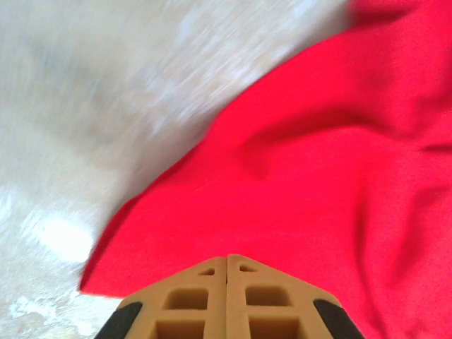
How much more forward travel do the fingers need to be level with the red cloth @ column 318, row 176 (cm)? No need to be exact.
The red cloth @ column 318, row 176 is 7 cm ahead.
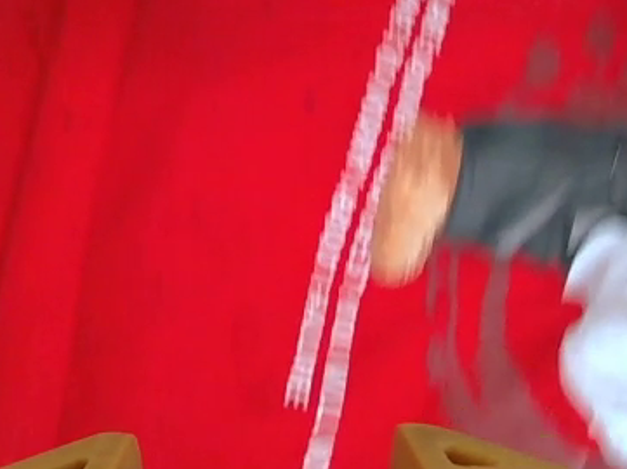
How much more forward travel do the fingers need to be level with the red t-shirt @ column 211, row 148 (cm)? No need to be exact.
The red t-shirt @ column 211, row 148 is 14 cm ahead.
